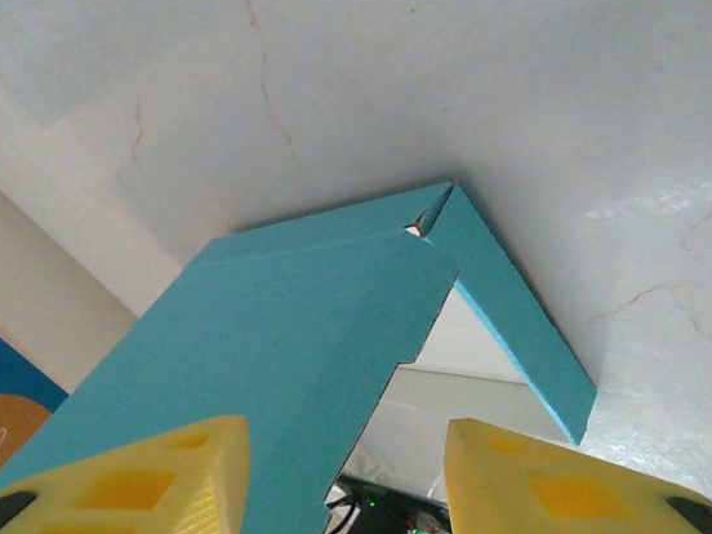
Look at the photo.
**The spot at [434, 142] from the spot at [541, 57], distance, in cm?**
Measured in 3D, the distance from the spot at [434, 142] to the spot at [541, 57] is 5.0 centimetres.

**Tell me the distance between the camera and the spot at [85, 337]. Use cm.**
The camera depth at the spot at [85, 337] is 73.0 centimetres.

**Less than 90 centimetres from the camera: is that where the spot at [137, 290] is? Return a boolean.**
true

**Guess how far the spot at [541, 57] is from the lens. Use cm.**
The distance from the camera to the spot at [541, 57] is 14.1 centimetres.

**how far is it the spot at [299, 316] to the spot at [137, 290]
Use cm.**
As the crow flies, the spot at [299, 316] to the spot at [137, 290] is 48.5 centimetres.

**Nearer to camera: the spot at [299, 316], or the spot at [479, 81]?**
Looking at the spot at [299, 316] and the spot at [479, 81], the camera sits closer to the spot at [479, 81].

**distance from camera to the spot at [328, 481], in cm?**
From the lens, the spot at [328, 481] is about 13.4 centimetres away.

